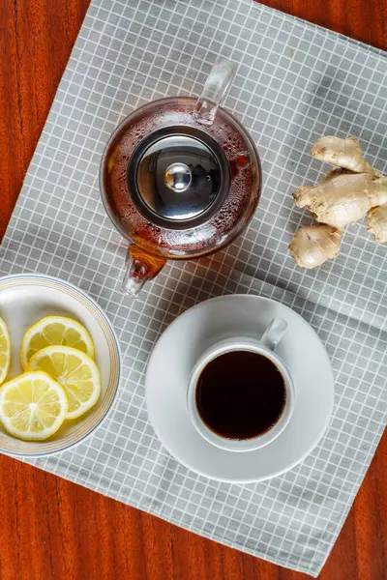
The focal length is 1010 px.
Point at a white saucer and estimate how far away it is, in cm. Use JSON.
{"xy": [189, 352], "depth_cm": 82.8}
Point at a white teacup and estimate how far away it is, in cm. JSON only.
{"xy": [253, 348], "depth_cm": 78.6}
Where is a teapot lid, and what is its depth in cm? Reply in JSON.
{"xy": [178, 177], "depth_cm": 77.0}
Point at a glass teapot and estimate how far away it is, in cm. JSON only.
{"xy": [179, 178], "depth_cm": 76.9}
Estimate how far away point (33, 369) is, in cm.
84.4
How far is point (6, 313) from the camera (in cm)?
86.5
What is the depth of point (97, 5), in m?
0.866
